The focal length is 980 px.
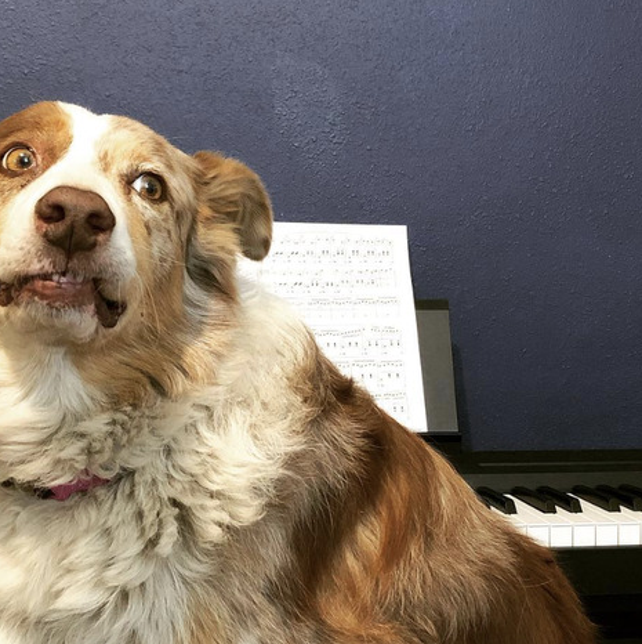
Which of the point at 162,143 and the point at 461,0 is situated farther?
the point at 461,0

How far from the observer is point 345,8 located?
2118 mm

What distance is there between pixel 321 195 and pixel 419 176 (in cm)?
22

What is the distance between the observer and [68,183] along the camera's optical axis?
1.05 m

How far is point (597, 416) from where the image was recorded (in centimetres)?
224

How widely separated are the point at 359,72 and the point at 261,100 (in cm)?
22

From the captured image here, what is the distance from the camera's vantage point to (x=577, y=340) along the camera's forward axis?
2226mm

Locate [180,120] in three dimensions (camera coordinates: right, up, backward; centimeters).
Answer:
(-30, 42, -207)

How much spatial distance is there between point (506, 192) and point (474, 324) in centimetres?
30

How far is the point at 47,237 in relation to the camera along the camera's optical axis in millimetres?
1016

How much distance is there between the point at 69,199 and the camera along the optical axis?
1005 millimetres

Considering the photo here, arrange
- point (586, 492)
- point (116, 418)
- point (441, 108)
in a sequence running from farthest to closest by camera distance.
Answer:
1. point (441, 108)
2. point (586, 492)
3. point (116, 418)

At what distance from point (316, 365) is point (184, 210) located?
10.1 inches

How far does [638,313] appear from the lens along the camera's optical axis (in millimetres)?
2247

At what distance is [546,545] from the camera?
4.57 feet

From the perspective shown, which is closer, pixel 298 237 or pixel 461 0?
pixel 298 237

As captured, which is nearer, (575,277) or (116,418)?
(116,418)

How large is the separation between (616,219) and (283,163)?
2.48ft

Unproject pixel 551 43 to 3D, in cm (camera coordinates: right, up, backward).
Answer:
(50, 60, -220)

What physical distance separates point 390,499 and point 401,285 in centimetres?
68

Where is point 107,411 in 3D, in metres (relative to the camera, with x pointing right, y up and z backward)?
(-0.25, -0.10, -1.12)

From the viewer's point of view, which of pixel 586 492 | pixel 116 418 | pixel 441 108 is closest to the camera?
pixel 116 418

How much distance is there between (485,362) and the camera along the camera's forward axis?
86.2 inches
